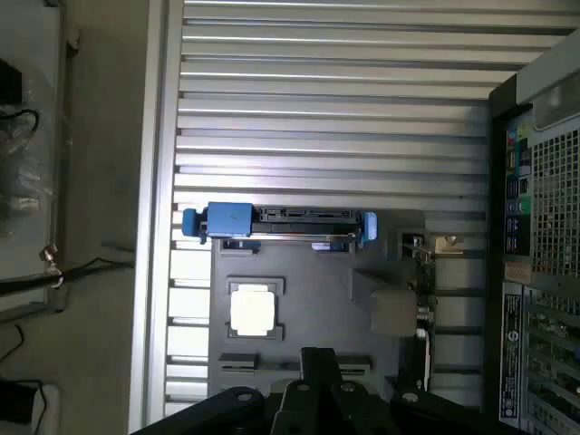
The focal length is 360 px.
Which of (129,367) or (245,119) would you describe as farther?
(129,367)

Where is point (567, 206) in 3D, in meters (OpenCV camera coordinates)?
(0.211, -0.012, 0.267)

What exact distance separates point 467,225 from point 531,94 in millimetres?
130

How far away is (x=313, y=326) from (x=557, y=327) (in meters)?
0.21

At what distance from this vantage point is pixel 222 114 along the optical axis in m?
0.37

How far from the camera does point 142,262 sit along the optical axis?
362 mm

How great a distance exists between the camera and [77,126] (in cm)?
124.0

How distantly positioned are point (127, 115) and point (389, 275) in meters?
1.19

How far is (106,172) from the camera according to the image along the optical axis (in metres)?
1.23

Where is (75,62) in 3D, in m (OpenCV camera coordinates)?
(-0.758, -0.567, 1.253)

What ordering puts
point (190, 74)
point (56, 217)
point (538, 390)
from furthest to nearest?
point (56, 217)
point (190, 74)
point (538, 390)

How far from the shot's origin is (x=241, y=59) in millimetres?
376

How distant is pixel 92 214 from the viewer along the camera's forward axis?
48.21 inches

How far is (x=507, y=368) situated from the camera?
0.33m

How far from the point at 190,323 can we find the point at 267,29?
31.8 centimetres

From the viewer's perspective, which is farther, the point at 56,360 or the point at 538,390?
the point at 56,360

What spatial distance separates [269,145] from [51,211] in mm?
1049

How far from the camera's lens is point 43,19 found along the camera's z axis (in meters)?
1.13

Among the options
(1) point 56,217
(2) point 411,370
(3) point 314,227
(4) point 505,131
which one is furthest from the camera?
(1) point 56,217

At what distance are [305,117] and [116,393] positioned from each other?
1218 mm

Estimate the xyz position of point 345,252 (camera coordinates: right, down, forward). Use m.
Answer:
(0.050, 0.027, 0.318)

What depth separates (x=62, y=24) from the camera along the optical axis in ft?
3.77

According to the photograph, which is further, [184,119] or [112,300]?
[112,300]
